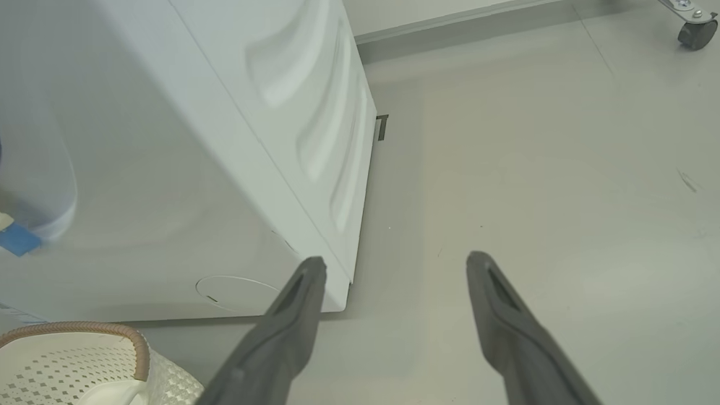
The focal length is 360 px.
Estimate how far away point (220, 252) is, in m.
0.347
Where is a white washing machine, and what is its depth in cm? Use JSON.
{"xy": [155, 108], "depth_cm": 21.7}
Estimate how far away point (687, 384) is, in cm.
34.5
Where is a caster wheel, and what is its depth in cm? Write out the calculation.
Position in the image: (695, 36)
Opposite edges: (678, 38), (714, 34)
Size in the image = √((714 - 678)² + (38 - 34)²) = 36 px
True size ≈ 6.2 cm
Distance from the camera = focal length · true size / size in the image = 360 · 6.2 / 36 = 62.0 cm
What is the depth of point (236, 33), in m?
0.287
